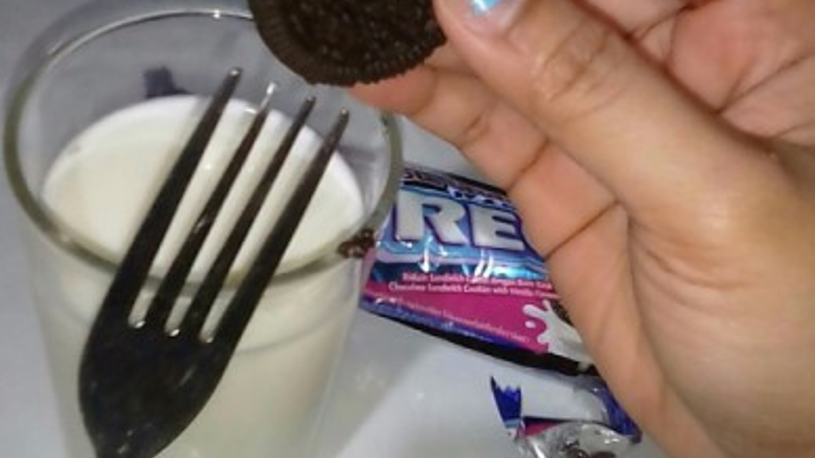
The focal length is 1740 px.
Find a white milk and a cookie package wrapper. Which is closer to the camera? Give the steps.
White milk: pixel (269, 349), depth ≈ 27.1 cm
Cookie package wrapper: pixel (469, 274), depth ≈ 33.6 cm
Comparison: 27.1 < 33.6
Answer: white milk
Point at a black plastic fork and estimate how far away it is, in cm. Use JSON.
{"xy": [143, 417], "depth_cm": 26.7}
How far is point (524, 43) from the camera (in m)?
0.26
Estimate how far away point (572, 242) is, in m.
0.34
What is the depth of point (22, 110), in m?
0.28
